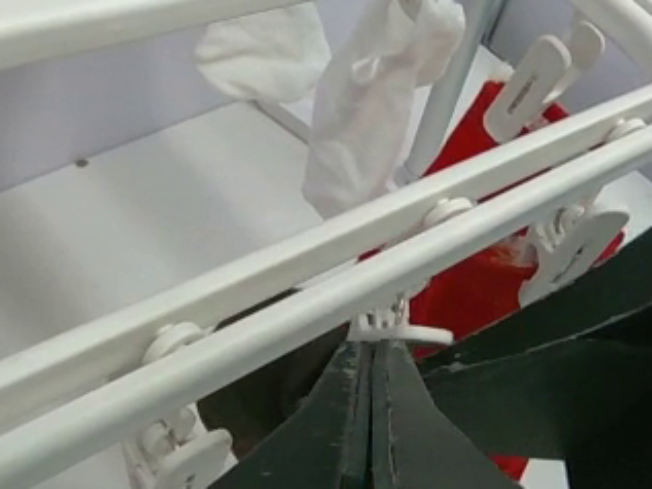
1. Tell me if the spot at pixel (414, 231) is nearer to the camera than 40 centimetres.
yes
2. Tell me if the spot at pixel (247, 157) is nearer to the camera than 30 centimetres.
no
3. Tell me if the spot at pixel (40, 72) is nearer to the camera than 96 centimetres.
yes
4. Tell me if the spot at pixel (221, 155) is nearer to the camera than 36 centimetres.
no
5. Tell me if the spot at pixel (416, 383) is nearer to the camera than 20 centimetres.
yes
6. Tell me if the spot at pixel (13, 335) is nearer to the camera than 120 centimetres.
yes
